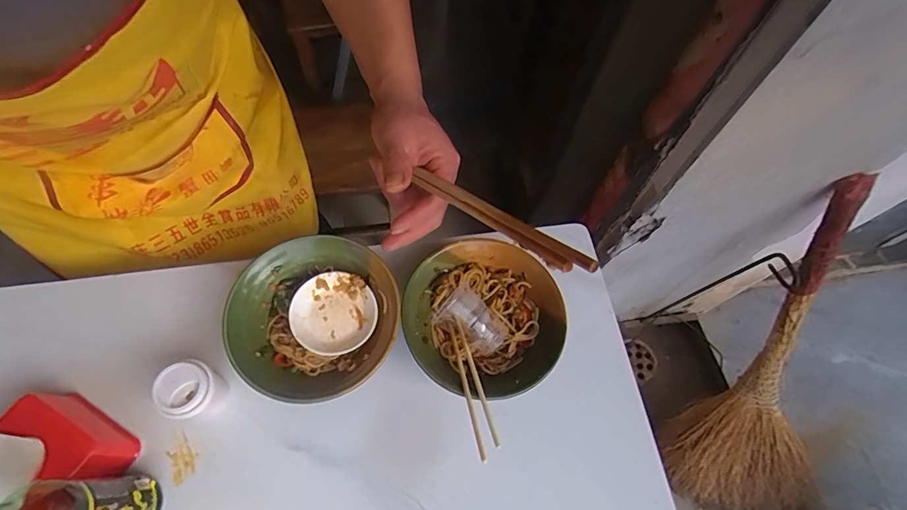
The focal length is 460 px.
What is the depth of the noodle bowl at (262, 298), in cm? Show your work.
Endpoints: (222, 318), (399, 318)
Actual size ~ 20.2 cm
Size in pixels = 399 - 222 = 177 px
Distance from the camera = focal length * actual size / size in pixels = 460 * 20.2 / 177 = 52.5 cm
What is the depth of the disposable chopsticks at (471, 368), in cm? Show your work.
Endpoints: (453, 323), (487, 455)
Actual size ~ 14.9 cm
Size in pixels = sqrt((487 - 453)**2 + (455 - 323)**2) = 136 px
Distance from the camera = focal length * actual size / size in pixels = 460 * 14.9 / 136 = 50.4 cm
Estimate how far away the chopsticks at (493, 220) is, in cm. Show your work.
Endpoints: (412, 175), (593, 272)
Actual size ~ 13.7 cm
Size in pixels = sqrt((593 - 412)**2 + (272 - 175)**2) = 205 px
Distance from the camera = focal length * actual size / size in pixels = 460 * 13.7 / 205 = 30.7 cm
